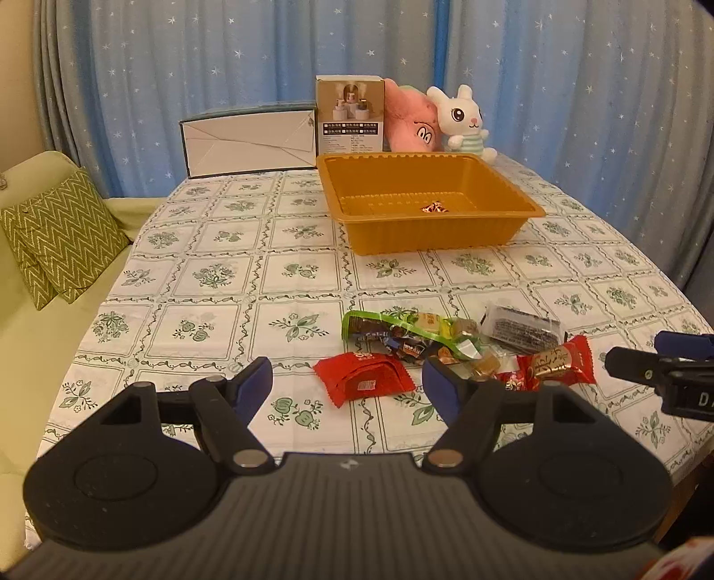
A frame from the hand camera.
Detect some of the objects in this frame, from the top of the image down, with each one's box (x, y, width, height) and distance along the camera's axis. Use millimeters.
blue star curtain: [35, 0, 399, 196], 827 mm
brown white product box: [315, 75, 69, 79], 594 mm
pink plush toy: [384, 78, 58, 74], 632 mm
white rabbit plush toy: [427, 84, 71, 80], 596 mm
white cardboard box: [180, 103, 137, 75], 593 mm
orange plastic basket: [317, 153, 228, 102], 502 mm
clear plastic snack packet: [481, 304, 84, 49], 262 mm
clear plastic snack packet: [342, 311, 144, 53], 254 mm
red snack packet: [497, 335, 98, 55], 212 mm
red snack packet: [313, 352, 102, 56], 227 mm

